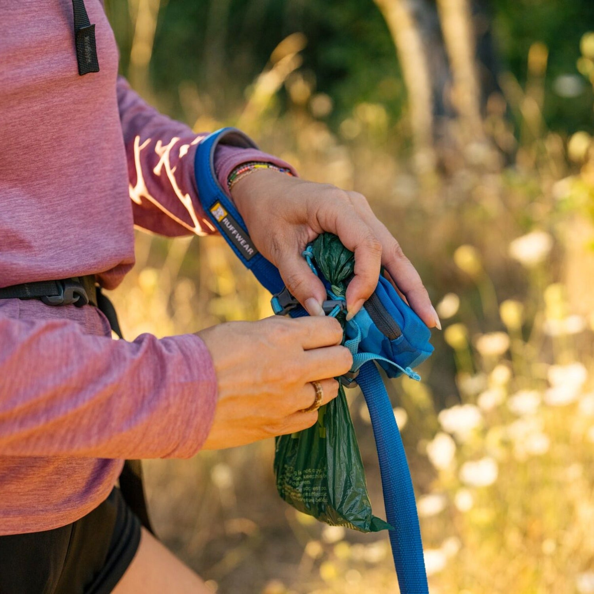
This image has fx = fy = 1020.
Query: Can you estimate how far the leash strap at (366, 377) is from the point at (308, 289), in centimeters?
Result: 7.4 centimeters.
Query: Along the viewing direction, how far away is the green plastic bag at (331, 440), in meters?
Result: 0.731 meters.
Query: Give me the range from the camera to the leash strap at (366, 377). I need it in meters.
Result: 0.715 meters.
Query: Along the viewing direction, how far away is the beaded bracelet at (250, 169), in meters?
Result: 0.798 meters.
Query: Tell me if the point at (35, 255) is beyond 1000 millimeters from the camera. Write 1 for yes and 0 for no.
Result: 0
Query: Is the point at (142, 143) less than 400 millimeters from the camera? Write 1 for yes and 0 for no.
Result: 0
